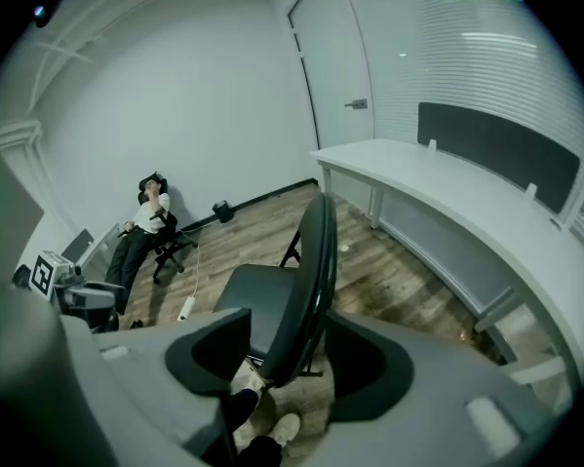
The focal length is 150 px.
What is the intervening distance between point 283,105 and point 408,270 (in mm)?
2125

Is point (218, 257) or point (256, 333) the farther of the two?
point (218, 257)

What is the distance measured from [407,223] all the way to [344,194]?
0.853 m

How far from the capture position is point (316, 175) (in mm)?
2066

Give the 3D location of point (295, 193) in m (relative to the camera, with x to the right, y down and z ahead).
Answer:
(0.059, -0.589, 2.124)

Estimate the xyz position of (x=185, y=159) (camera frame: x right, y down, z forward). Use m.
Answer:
(-1.303, -0.929, 1.465)

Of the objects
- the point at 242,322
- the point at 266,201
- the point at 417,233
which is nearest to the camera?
the point at 242,322

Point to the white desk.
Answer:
(441, 185)

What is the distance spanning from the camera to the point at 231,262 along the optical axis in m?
1.322

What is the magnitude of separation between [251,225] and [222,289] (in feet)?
2.771

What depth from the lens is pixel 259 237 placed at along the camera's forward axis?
5.002ft

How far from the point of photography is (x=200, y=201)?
1826mm

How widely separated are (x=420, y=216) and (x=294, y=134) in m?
1.698

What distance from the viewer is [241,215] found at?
77.60 inches

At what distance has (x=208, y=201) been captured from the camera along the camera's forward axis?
186.5 cm

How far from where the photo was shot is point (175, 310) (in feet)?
3.227

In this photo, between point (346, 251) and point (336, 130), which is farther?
point (336, 130)

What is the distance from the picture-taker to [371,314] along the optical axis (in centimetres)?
74.8
